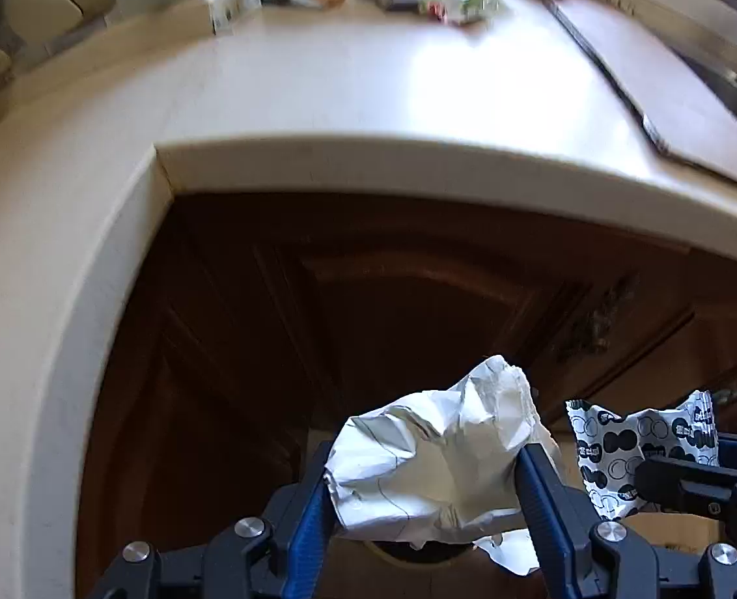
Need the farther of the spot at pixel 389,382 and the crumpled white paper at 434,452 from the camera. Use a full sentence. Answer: Given the spot at pixel 389,382 and the crumpled white paper at 434,452, the farther one from the lens is the spot at pixel 389,382.
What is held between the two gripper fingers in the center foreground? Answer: A crumpled piece of white paper-like material.
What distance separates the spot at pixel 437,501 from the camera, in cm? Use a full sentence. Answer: The distance from the camera to the spot at pixel 437,501 is 10.4 cm.
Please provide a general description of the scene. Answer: The photograph shows a kitchen area with a pale countertop above dark brown wooden cabinets, seen from above. In the foreground, dark gripper fingers hold crumpled white material, and a small black-and-white patterned packet appears at the right. Several partly visible items rest along the far edge of the counter.
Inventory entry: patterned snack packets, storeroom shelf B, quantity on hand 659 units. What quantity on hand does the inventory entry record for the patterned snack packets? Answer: The inventory entry records 659 units on hand.
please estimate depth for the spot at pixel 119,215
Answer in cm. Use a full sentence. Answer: From the lens, the spot at pixel 119,215 is about 18.1 cm away.
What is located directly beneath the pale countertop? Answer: Dark brown wooden cabinets.
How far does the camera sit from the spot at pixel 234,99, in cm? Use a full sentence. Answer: Along the camera's viewing axis, the spot at pixel 234,99 is 22.5 cm out.
